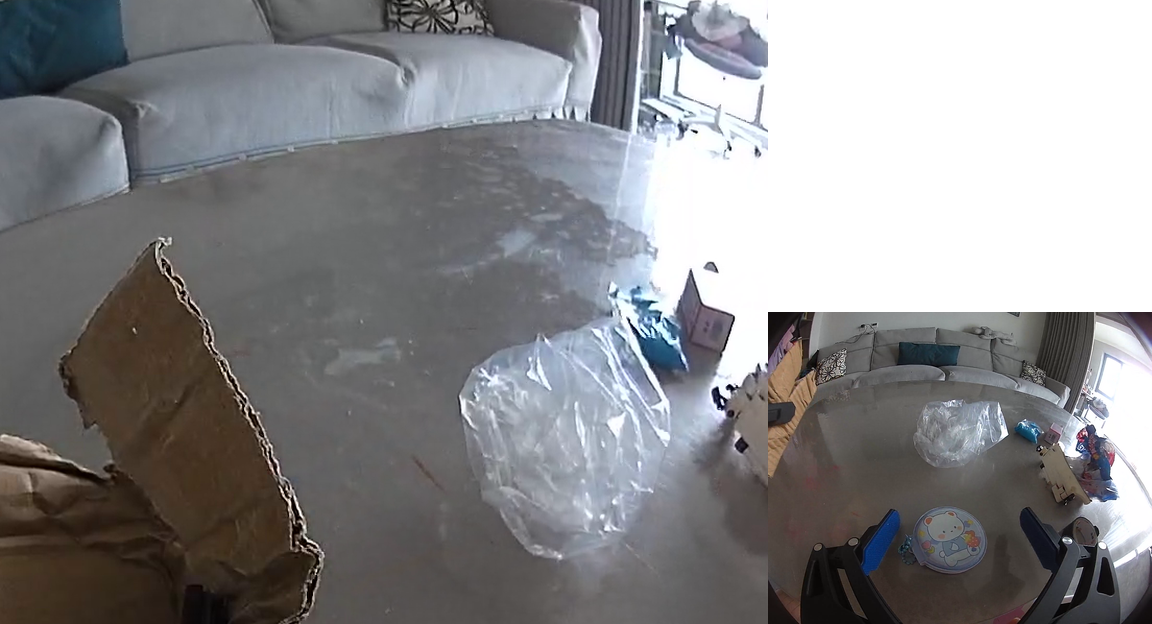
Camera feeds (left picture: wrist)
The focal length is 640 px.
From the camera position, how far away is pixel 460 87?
5.618 feet

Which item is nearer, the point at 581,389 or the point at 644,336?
the point at 581,389

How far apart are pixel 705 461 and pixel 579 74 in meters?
2.058

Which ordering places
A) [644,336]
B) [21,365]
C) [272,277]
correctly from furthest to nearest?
[272,277], [644,336], [21,365]

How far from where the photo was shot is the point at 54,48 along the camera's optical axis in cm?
135.7

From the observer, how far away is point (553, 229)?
565 mm

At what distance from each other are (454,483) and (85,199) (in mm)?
1050

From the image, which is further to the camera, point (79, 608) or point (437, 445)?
point (437, 445)

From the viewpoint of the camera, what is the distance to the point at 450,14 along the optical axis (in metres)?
2.097

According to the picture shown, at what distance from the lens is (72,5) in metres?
1.364

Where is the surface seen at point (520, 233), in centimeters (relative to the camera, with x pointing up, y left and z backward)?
(7.1, -12.0, -55.2)

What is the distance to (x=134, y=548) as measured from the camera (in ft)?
0.336

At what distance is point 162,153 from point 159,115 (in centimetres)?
7.8

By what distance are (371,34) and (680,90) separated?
2.828 meters

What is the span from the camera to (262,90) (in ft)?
4.404

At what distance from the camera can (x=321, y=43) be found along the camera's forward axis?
1.812 meters

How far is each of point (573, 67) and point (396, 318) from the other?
1.963 m

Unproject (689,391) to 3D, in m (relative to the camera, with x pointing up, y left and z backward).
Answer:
(-0.039, -0.194, -0.372)

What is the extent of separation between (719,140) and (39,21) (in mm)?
3311

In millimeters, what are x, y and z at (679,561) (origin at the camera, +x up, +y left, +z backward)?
(-102, -142, -257)

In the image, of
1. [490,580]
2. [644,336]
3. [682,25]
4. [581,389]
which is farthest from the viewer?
[682,25]

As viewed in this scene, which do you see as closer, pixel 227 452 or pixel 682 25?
pixel 227 452

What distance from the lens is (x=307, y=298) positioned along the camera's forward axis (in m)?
0.427
